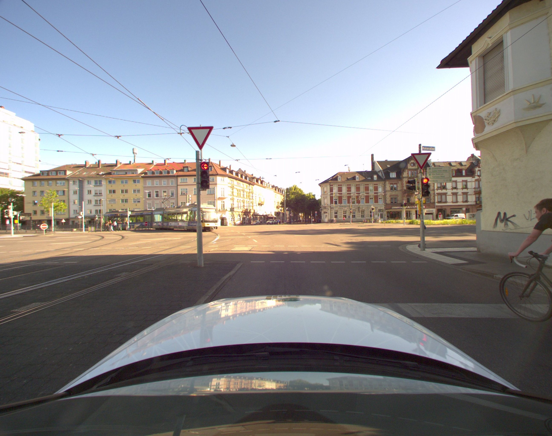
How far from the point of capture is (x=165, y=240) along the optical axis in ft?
49.2

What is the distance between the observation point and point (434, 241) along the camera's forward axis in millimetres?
11632

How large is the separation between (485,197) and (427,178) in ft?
6.96

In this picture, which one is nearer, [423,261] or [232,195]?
[423,261]

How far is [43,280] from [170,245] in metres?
6.42

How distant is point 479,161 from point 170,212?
32330 millimetres

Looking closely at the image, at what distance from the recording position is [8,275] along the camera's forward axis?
5.64 meters

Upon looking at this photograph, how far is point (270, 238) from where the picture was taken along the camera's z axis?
14.5 meters

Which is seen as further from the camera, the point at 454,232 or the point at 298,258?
the point at 454,232

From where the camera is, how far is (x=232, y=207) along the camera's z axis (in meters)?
58.5

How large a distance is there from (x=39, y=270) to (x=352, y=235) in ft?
54.1

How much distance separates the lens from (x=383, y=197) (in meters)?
57.4

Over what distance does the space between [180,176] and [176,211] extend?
1353 inches

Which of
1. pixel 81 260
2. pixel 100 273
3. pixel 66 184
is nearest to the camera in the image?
pixel 100 273

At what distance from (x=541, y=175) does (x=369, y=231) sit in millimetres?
14323

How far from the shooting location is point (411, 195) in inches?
2224

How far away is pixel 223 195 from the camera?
5932cm

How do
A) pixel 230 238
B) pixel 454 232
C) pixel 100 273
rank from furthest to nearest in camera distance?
pixel 454 232, pixel 230 238, pixel 100 273

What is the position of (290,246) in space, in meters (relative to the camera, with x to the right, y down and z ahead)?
(0.53, 1.50, 10.62)

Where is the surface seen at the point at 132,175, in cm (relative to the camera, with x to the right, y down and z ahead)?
(-4140, -1139, 5810)

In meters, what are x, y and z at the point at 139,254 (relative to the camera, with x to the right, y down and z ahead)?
(-5.92, 1.58, 8.70)

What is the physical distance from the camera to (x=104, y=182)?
5840 cm

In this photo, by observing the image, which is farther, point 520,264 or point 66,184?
point 66,184
